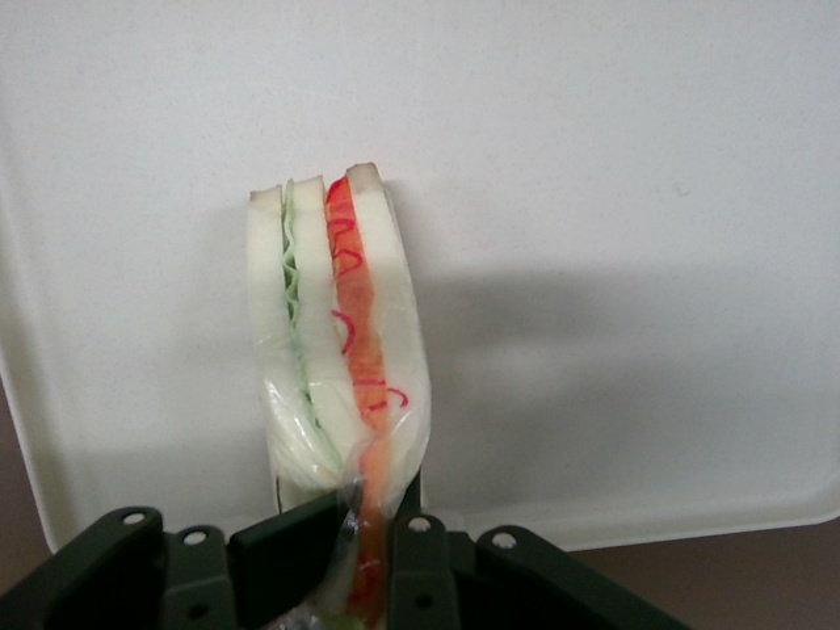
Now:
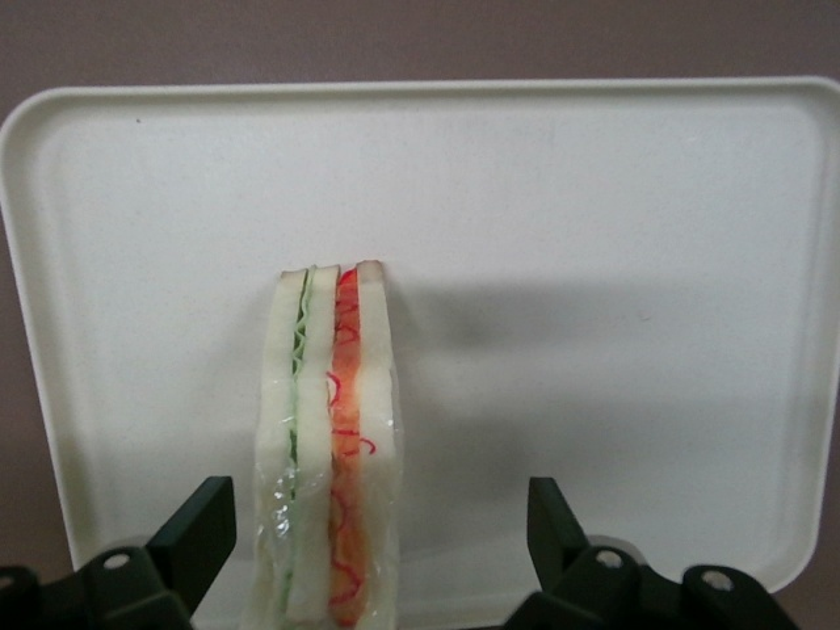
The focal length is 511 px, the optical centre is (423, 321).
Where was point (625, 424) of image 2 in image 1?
[660, 323]
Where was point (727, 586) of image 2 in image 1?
on the gripper
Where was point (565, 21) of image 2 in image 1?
out of view
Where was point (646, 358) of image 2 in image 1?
[684, 243]
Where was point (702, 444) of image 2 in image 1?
[751, 346]
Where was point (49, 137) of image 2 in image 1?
out of view
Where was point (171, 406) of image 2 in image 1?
[134, 307]
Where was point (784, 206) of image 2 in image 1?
out of view
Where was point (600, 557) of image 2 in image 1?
on the gripper
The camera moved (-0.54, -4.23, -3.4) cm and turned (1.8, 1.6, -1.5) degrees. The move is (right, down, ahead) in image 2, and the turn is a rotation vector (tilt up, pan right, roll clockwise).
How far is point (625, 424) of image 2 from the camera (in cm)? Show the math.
Same point in image 1: (660, 323)
Lens distortion: small
With the camera's turn undone = (660, 323) rotated by (-1.8, -1.6, 1.5) degrees = (643, 345)
Shift in y = 345 - 424 = -79 px
Pixels from centre = 345 - 321 = 24 px
Depth = (focal length × move down - pixels from centre × move ahead) / shift = (511 × (-4.23) - 24 × (-3.4)) / (-79) = (-2161.53 - (-81.6)) / (-79) = -2079.93 / (-79) = 26.3 cm
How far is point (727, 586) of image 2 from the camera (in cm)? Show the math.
Same point in image 1: it moves with the camera, so can't triangulate
Depth by eye ≈ 9.3 cm
